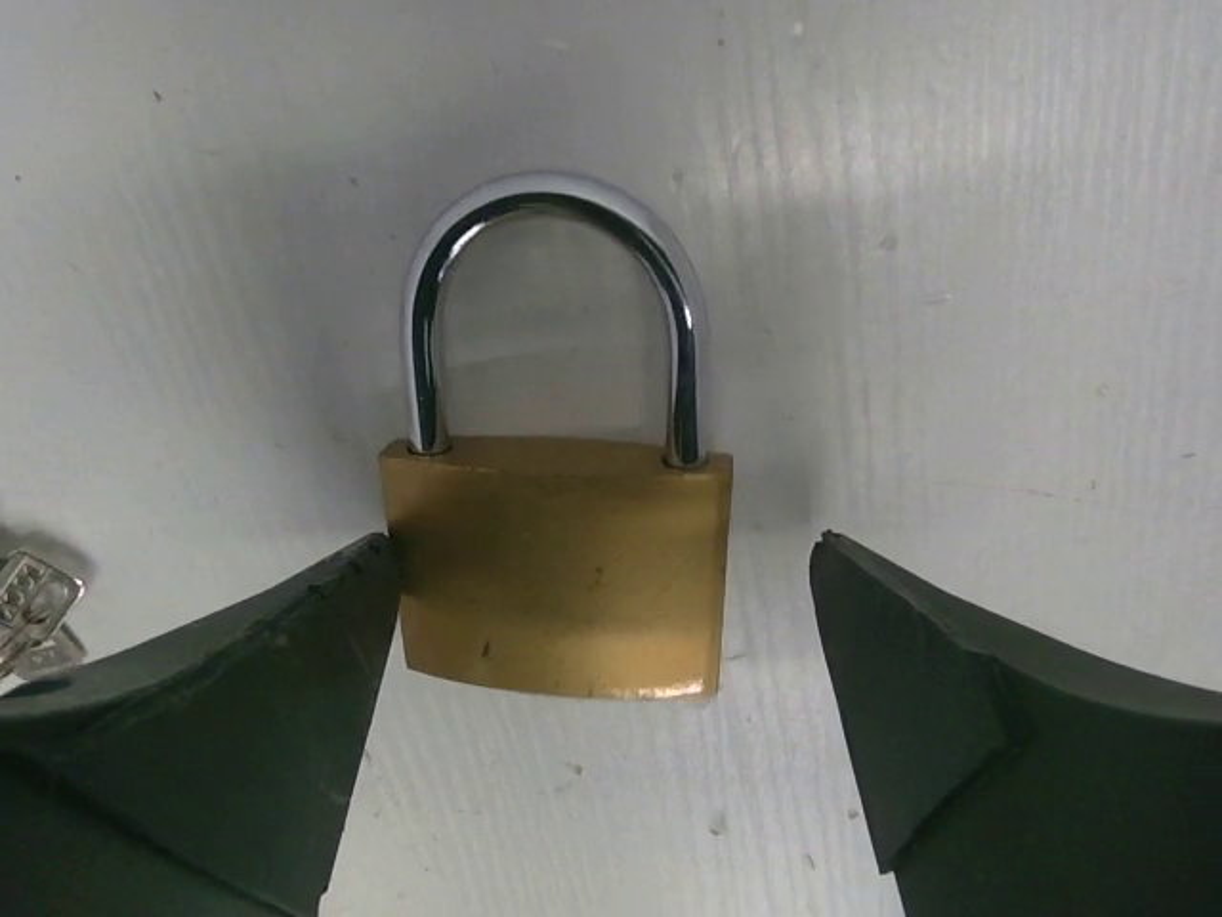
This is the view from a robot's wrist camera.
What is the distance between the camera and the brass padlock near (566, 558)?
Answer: About 14.3 cm.
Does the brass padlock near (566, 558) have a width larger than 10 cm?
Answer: Nope.
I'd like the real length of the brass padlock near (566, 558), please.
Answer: About 10.0 cm.
